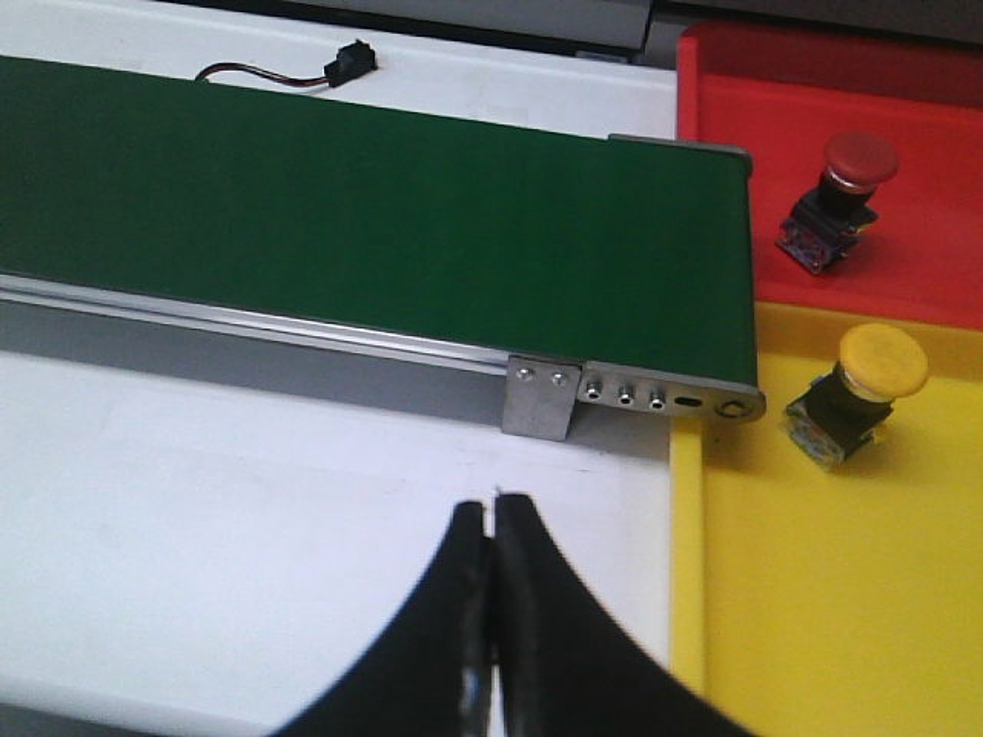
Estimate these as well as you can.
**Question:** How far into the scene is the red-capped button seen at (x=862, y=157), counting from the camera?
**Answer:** 40.0 cm

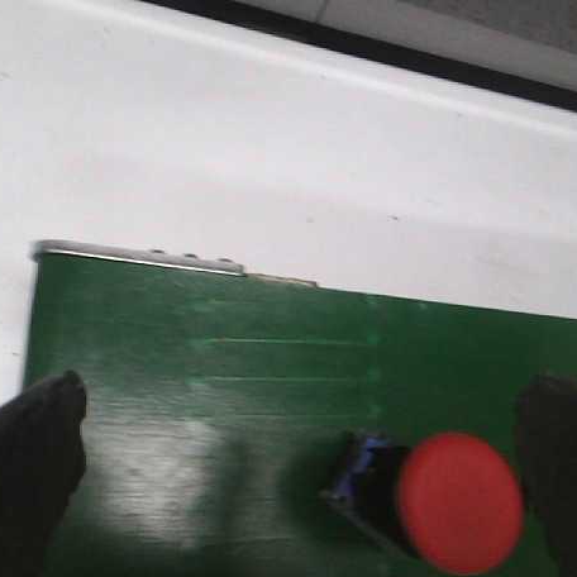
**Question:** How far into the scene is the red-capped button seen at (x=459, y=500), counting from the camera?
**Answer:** 17.9 cm

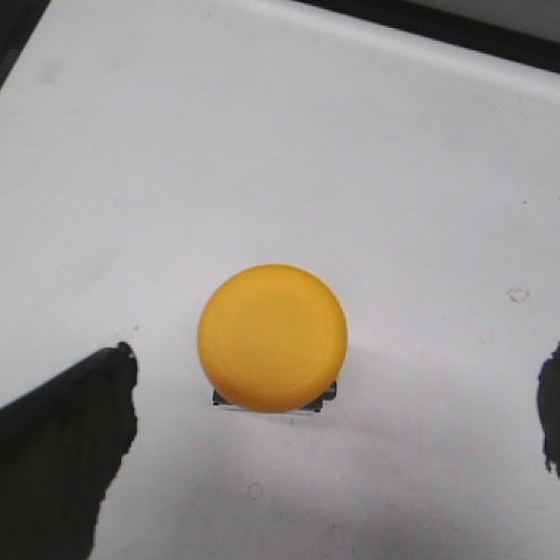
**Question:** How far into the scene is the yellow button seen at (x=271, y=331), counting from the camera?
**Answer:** 14.5 cm

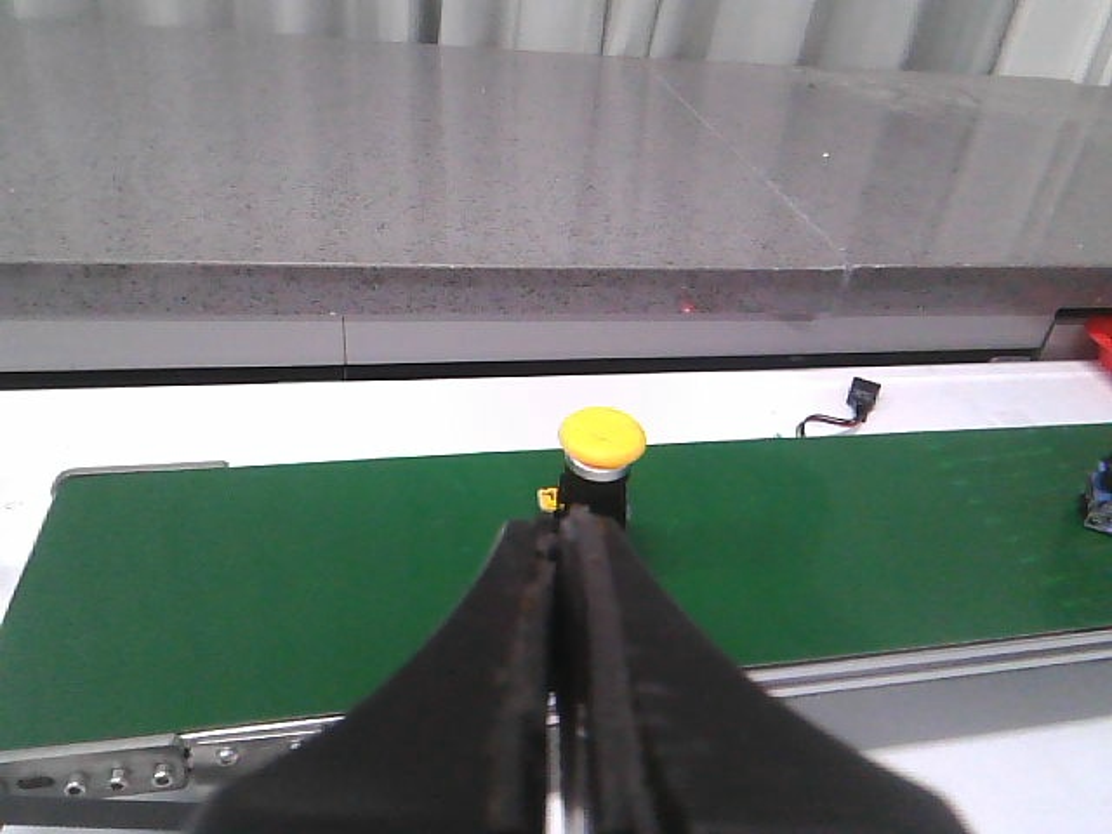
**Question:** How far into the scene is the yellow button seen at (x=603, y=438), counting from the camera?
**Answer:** 37.8 cm

